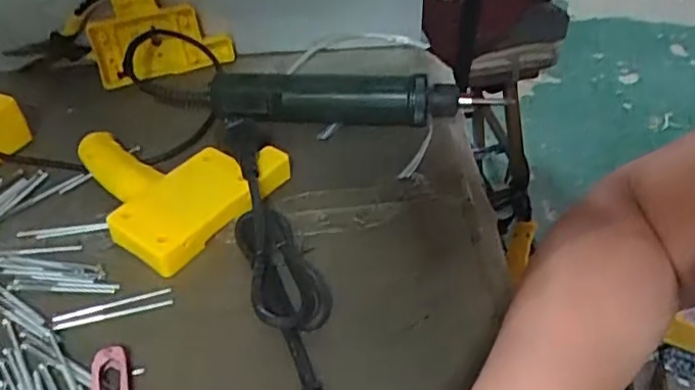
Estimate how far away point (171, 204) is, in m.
0.46
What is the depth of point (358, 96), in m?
0.51
